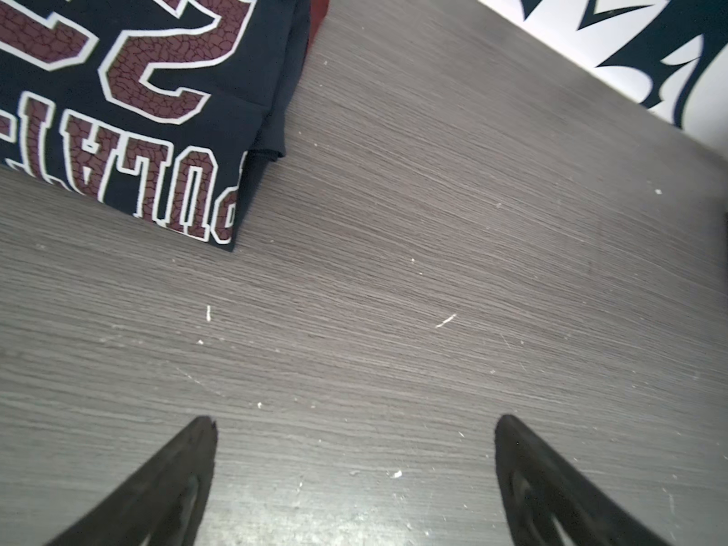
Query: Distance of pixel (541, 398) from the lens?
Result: Its depth is about 0.292 m.
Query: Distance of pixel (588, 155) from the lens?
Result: Its depth is about 0.367 m.
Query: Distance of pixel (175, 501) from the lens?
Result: Its depth is about 0.078 m.
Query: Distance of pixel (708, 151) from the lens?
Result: Its depth is about 0.465 m.
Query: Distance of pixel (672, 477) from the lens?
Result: Its depth is about 0.339 m.
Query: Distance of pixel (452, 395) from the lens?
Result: Its depth is about 0.260 m.
